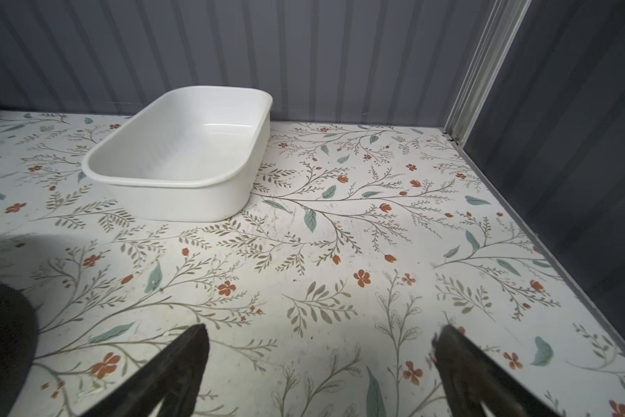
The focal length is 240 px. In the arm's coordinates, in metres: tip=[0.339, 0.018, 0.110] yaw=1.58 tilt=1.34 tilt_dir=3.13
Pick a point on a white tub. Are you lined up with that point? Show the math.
White tub: pixel (178, 163)
Going straight down, the gripper lands at: (309, 407)
Gap right in the picture ≈ -0.201 m
Gap up in the picture ≈ 0.262 m
Picture right, in the arm's axes = (cos(yaw), sin(yaw)) = (cos(1.58), sin(1.58)) = (-0.009, 1.000)
Picture up, in the arm's axes = (-sin(yaw), cos(yaw)) = (-1.000, -0.009)
Move = gap right × picture right + gap up × picture up = -0.201 × (-0.009, 1.000) + 0.262 × (-1.000, -0.009) = (-0.260, -0.203) m
Goal = tip + move = (0.339, 0.018) + (-0.260, -0.203) = (0.079, -0.185) m
Length of the move = √((-0.260)² + (-0.203)²) = 0.330 m
Lined up (within 0.02 m)? 0.330 ≥ 0.02, so no
